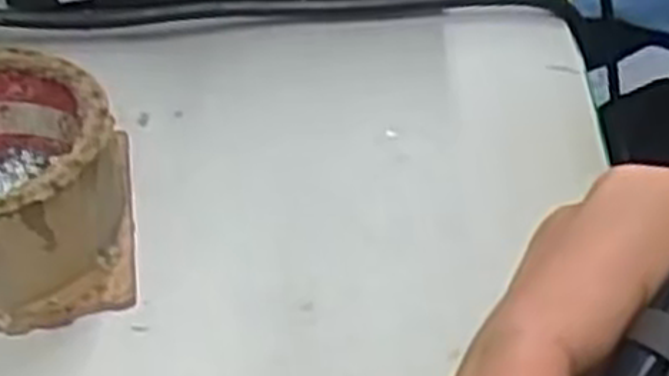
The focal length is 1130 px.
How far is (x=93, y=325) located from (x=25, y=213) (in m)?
0.04

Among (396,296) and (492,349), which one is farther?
(396,296)

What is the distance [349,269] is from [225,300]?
4.0 cm

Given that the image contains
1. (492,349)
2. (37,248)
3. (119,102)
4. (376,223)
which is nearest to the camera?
(492,349)

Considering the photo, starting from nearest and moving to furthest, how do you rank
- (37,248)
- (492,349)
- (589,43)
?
(492,349)
(37,248)
(589,43)

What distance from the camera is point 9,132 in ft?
1.28

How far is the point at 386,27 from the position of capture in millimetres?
451

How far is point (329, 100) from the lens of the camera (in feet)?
1.38

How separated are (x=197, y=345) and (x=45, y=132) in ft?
0.35

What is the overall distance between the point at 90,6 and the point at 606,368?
312 mm

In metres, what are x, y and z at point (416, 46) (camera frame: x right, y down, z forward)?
(0.032, -0.055, 0.442)

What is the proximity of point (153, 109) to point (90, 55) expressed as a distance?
0.04 meters

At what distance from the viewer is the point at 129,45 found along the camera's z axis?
0.45 m

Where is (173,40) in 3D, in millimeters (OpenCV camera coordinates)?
(-64, -58, 447)

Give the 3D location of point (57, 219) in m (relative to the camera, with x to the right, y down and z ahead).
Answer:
(-0.080, 0.009, 0.327)

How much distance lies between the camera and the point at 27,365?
1.069 ft

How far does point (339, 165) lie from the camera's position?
389mm

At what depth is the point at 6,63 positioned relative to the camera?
14.56 inches

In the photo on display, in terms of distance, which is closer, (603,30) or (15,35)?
(15,35)

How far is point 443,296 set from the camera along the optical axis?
1.118ft

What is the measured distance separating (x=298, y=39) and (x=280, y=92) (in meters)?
0.03

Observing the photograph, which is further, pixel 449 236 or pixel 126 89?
pixel 126 89

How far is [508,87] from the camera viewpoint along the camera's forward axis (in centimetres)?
42.6
